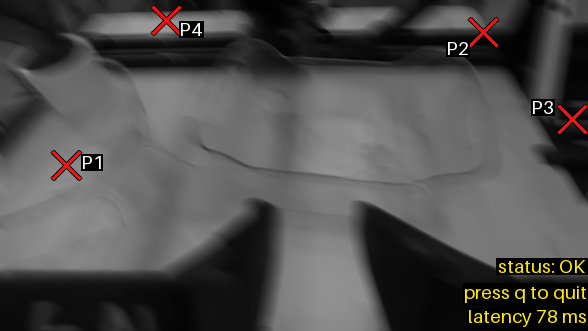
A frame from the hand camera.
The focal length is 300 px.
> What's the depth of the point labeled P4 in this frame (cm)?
59.1 cm
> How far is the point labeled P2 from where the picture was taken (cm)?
47.6 cm
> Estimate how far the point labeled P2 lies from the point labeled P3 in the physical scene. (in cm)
18.8 cm
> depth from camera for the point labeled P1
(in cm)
38.8 cm
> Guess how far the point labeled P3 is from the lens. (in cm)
39.1 cm
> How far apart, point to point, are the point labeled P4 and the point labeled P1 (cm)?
35.7 cm
